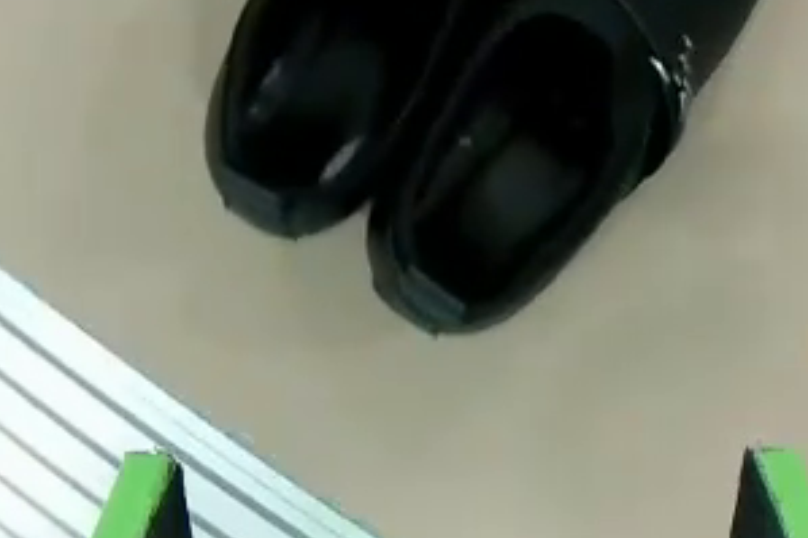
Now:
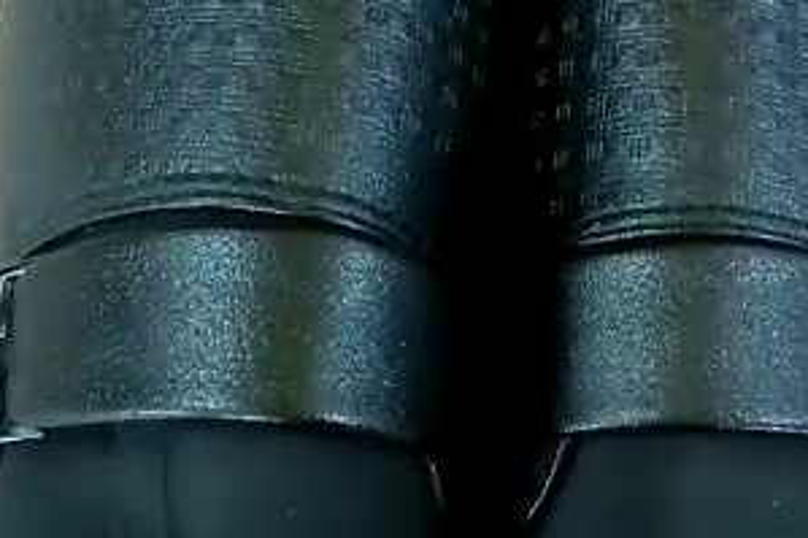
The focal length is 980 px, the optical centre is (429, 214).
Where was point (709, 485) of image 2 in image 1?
out of view
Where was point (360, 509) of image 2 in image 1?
out of view
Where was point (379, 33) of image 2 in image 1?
out of view
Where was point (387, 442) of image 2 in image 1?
out of view
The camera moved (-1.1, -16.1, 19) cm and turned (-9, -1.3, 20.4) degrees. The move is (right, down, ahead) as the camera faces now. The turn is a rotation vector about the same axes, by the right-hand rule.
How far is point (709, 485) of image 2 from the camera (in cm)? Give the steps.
In image 1: out of view, so can't triangulate
Depth by eye: about 9.5 cm
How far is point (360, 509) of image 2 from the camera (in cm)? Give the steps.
In image 1: out of view, so can't triangulate
Depth by eye: about 9.6 cm
